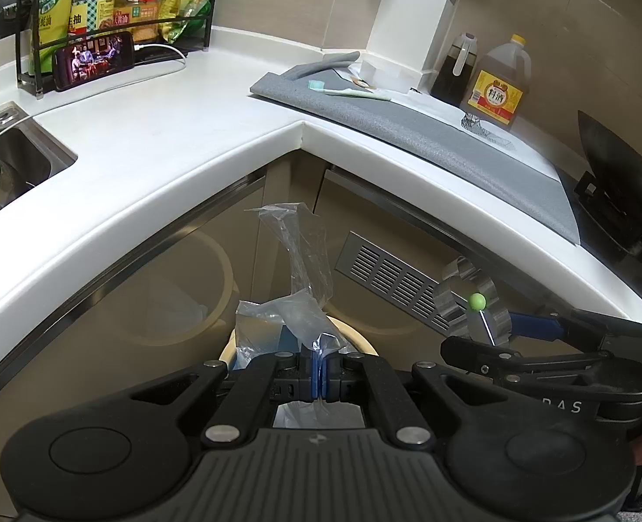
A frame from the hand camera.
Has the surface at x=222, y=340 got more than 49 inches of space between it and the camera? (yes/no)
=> no
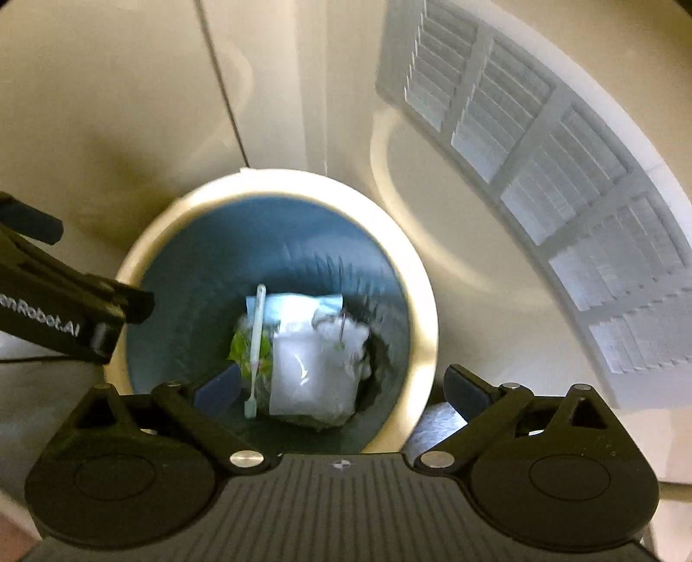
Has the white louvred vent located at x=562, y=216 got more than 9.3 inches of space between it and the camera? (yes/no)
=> no
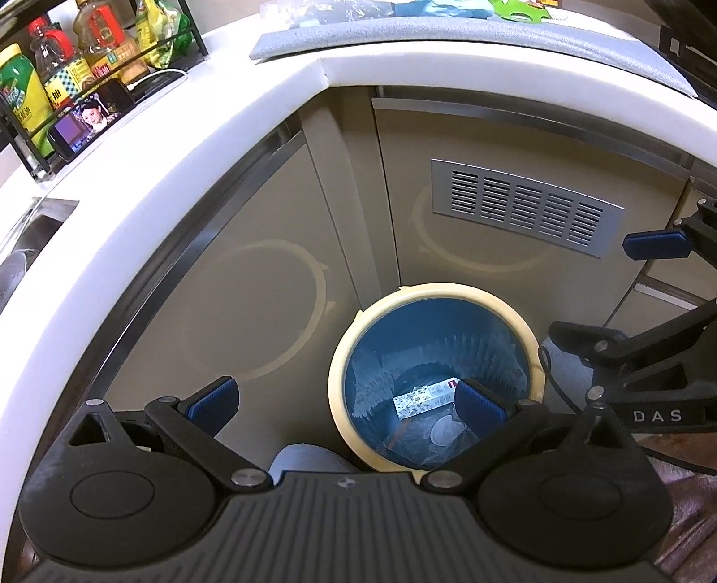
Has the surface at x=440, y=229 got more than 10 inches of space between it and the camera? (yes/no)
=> yes
